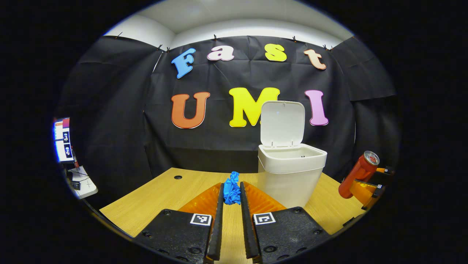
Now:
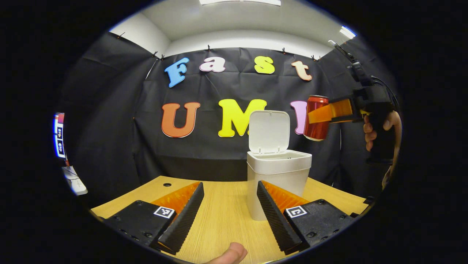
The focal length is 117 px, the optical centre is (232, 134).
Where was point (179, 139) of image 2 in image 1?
[189, 130]
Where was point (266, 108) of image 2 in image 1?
[279, 97]
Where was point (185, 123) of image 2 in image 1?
[195, 113]
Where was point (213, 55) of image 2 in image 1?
[221, 44]
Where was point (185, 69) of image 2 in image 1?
[192, 60]
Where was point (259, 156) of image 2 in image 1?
[272, 149]
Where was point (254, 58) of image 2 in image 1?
[264, 46]
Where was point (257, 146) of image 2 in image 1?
[269, 139]
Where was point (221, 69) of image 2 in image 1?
[230, 57]
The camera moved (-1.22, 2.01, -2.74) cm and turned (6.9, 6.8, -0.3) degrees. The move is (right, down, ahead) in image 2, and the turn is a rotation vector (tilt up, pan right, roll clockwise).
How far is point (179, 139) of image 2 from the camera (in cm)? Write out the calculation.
In image 1: (189, 130)
Lens distortion: small
With the camera's turn undone = (189, 130) rotated by (-6.9, -6.8, 0.3) degrees = (172, 144)
Shift in x = 172 - 179 = -7 px, too small to triangulate
Estimated depth ≈ 76.3 cm
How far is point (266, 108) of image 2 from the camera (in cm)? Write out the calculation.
In image 1: (279, 97)
Lens distortion: too large to triangulate
Estimated depth ≈ 82.2 cm
